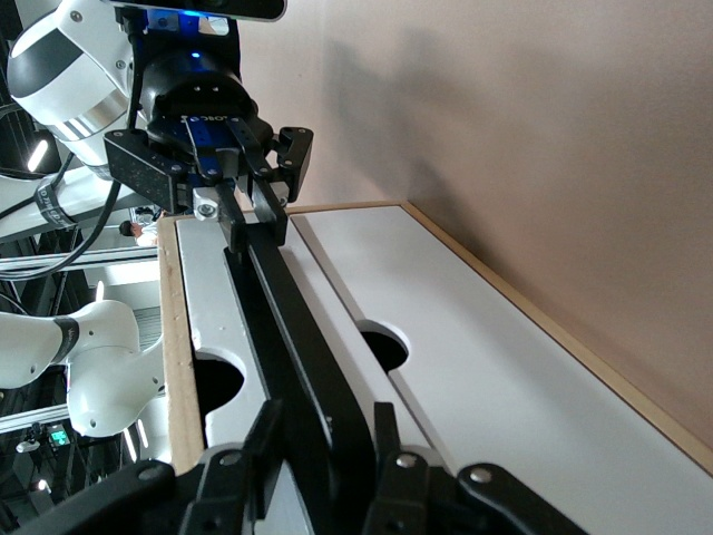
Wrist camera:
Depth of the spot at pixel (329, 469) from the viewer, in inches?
approximately 5.1 inches
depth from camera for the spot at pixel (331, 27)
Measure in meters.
approximately 0.494 meters
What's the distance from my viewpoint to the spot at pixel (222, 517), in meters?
approximately 0.088 meters
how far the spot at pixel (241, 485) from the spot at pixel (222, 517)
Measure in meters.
approximately 0.017 meters
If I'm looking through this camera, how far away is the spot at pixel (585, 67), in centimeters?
approximately 20.9 centimeters
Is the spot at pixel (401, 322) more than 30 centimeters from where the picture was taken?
no
